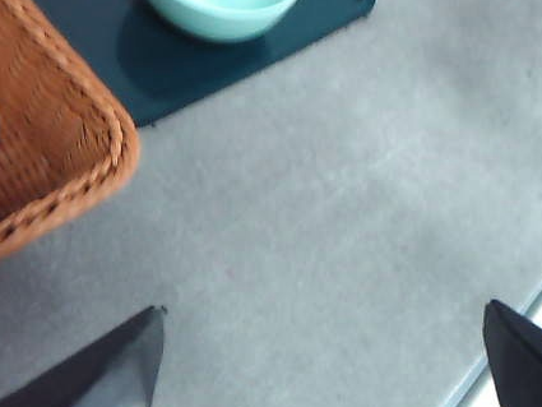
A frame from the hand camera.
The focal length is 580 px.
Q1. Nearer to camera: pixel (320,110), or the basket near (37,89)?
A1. The basket near (37,89).

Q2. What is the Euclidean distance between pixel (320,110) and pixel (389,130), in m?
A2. 0.057 m

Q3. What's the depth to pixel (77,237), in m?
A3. Roughly 0.344 m.

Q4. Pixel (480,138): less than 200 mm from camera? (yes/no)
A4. no

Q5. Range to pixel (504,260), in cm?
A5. Maybe 41.6 cm.

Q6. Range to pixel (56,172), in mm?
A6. Somewhere near 346 mm.

